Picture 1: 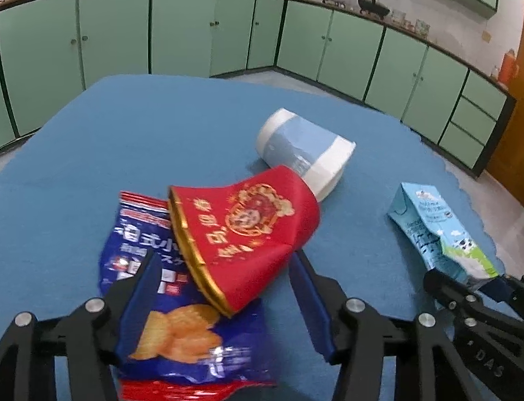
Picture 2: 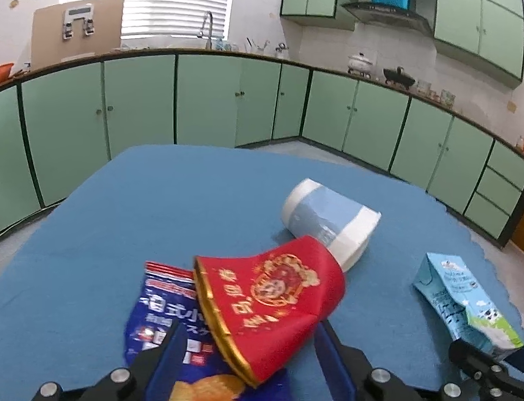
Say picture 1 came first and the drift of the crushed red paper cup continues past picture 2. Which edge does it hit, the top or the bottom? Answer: the bottom
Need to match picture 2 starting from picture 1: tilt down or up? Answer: up
